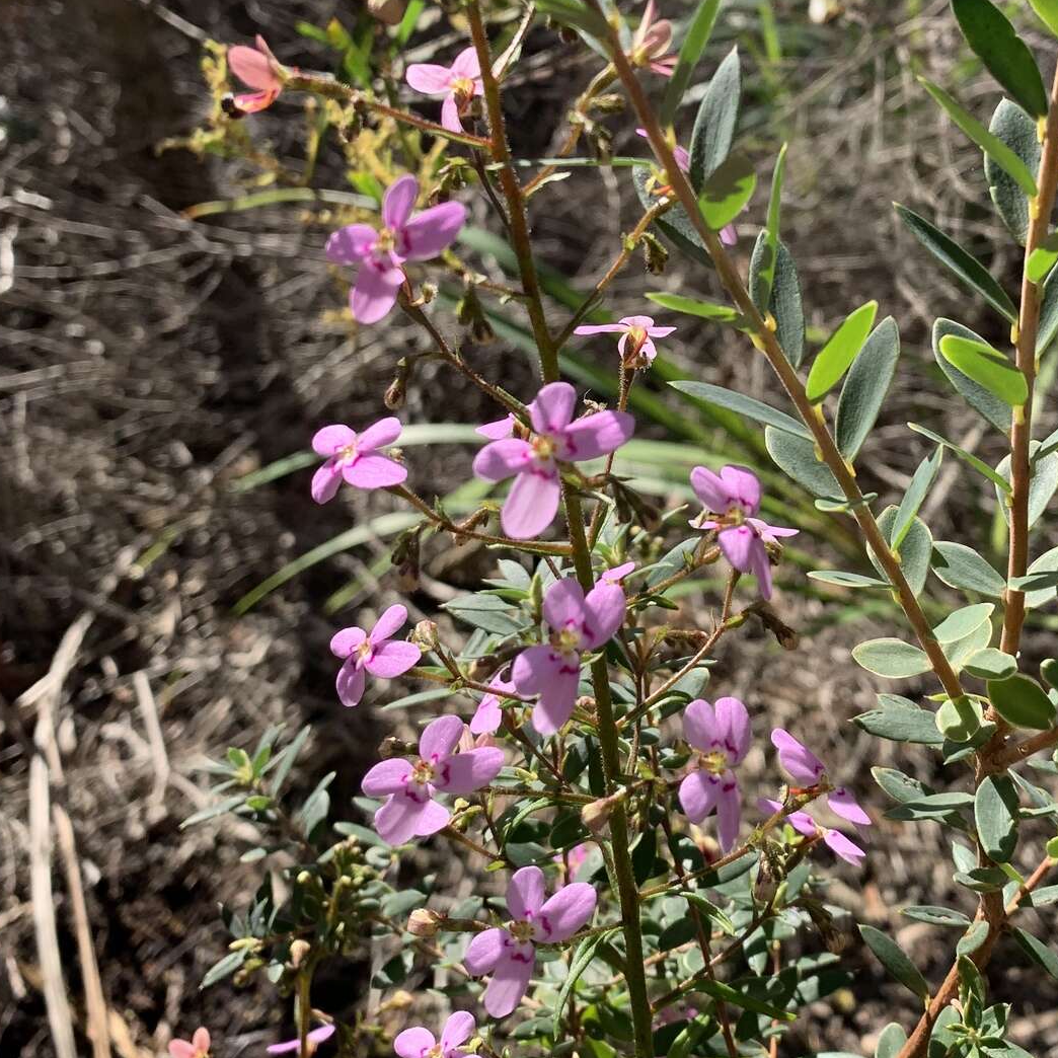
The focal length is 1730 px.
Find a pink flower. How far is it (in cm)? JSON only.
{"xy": [565, 648], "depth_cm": 27.8}
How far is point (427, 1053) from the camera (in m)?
0.356
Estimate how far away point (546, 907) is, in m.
0.311
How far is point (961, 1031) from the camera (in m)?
0.333
